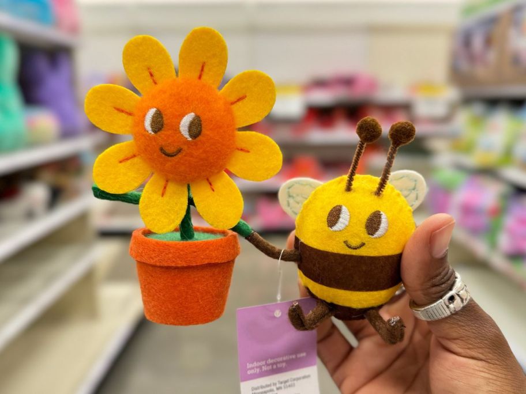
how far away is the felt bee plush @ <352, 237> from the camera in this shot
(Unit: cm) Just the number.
26.8
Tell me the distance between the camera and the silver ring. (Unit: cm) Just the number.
28.5
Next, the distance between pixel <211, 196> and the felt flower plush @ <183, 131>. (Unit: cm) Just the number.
2.9
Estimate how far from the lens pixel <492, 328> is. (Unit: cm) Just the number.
30.1
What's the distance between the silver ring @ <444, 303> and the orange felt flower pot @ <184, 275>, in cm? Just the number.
10.9
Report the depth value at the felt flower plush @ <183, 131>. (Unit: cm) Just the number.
25.6
